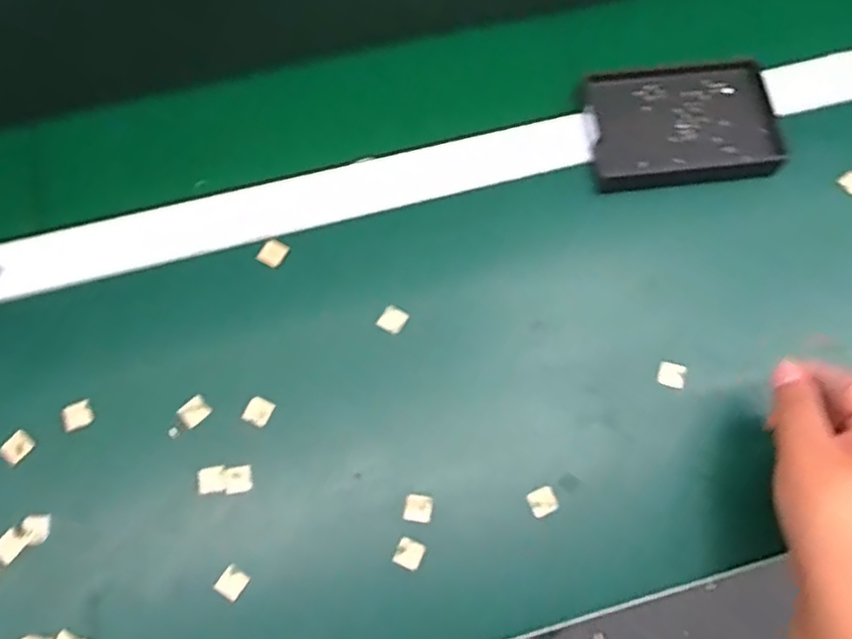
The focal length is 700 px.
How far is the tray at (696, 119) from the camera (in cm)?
52.8
